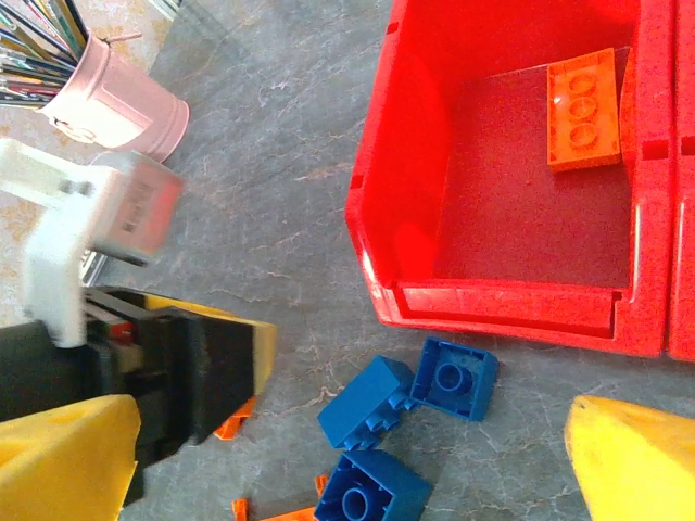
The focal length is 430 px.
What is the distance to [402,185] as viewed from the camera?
0.218 metres

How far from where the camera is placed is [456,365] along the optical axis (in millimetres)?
200

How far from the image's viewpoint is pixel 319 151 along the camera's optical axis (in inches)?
13.27

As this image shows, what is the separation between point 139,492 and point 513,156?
24.0 centimetres

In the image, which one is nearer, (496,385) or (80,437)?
(80,437)

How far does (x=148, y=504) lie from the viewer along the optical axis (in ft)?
1.005

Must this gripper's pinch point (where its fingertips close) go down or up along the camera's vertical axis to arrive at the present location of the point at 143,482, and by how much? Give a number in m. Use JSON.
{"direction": "down", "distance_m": 0.050}

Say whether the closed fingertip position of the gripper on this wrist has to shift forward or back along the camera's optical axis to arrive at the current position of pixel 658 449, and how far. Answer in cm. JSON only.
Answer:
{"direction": "back", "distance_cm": 2.6}

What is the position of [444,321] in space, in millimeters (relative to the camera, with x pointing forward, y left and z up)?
(198, -43, -30)

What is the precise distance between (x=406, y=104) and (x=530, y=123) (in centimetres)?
7.8

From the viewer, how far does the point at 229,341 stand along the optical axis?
19.4 centimetres

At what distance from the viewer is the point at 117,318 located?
16.8 cm

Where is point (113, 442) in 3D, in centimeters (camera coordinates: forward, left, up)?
(8.4, 4.8, -3.7)

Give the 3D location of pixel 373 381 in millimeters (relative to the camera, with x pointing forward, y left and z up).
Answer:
(210, -10, -62)

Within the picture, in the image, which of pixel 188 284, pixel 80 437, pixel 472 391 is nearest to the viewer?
pixel 80 437

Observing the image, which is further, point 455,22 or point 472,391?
point 455,22

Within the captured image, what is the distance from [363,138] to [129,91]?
1.083 feet

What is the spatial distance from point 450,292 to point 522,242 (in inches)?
2.34

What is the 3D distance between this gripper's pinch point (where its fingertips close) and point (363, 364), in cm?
16.1

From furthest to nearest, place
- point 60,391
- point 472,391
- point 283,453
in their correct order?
point 283,453
point 472,391
point 60,391

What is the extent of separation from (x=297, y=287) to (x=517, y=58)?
20.2 cm

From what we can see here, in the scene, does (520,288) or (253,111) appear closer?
(520,288)

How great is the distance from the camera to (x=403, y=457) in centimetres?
22.0

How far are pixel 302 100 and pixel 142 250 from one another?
24.7cm

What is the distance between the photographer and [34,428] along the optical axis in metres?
0.074

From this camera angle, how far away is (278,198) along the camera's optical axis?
34.4 centimetres

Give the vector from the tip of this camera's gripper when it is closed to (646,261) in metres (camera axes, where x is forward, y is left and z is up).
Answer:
(0.045, -0.097, 0.034)
